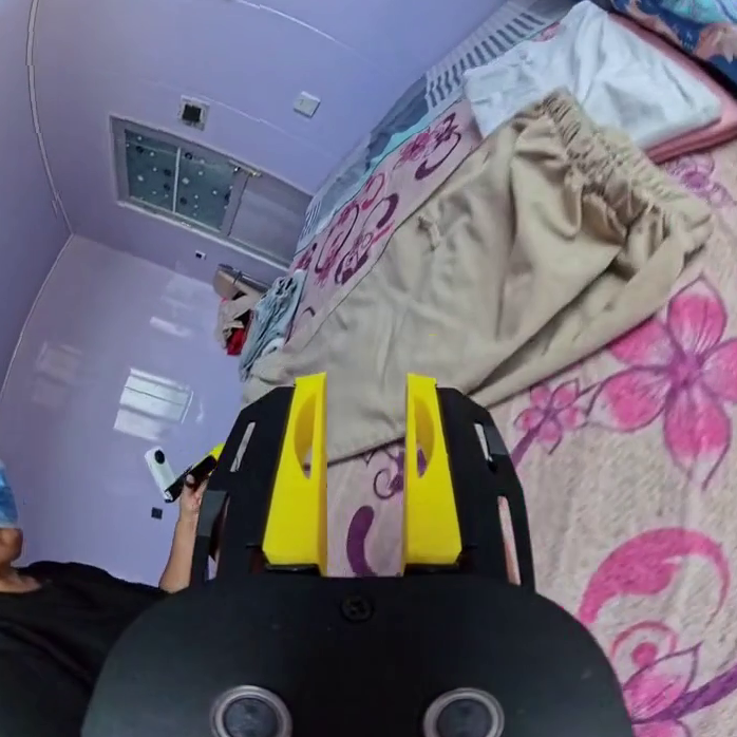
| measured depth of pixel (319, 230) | 111 cm |
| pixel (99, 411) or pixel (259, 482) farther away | pixel (99, 411) |
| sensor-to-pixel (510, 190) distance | 22 cm |
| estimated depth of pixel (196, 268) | 245 cm |
